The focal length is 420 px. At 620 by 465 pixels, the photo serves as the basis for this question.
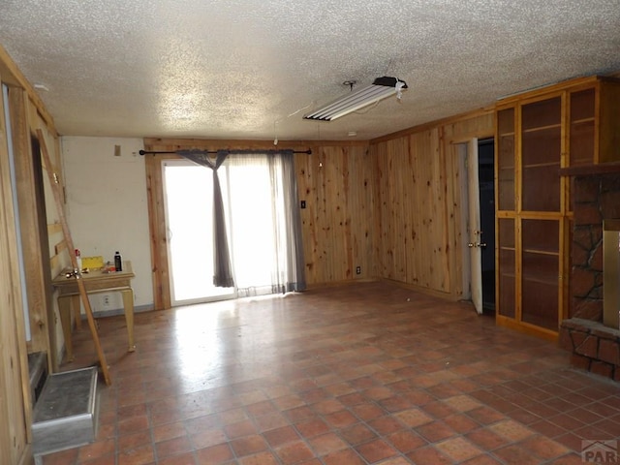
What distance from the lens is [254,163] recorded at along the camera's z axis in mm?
6250

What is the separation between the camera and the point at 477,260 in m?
5.07

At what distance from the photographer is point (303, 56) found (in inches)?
110

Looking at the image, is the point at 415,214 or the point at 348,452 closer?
the point at 348,452

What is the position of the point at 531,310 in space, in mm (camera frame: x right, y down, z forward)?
(2214, 780, 4191)

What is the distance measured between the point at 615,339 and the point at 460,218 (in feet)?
8.53

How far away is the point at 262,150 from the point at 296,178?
708 millimetres

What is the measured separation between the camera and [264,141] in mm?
6422

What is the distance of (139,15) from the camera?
2.08m

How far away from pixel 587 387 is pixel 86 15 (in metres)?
3.95

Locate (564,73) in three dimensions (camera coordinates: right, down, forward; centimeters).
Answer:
(208, -131, 343)

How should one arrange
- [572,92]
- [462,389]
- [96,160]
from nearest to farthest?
1. [462,389]
2. [572,92]
3. [96,160]

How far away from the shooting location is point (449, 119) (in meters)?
5.33

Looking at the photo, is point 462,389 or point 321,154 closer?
point 462,389

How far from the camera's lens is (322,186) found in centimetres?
684

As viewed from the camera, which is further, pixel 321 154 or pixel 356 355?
pixel 321 154

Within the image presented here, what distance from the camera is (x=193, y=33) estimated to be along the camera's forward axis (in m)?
2.33

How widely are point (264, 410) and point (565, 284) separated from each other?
9.55 feet

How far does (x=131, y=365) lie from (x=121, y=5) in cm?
302

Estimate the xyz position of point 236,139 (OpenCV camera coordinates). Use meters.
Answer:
(-1.08, -1.37, 6.19)

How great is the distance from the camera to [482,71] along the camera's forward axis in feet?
10.9

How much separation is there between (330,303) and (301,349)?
1.78m

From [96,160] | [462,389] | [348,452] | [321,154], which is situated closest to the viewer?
[348,452]
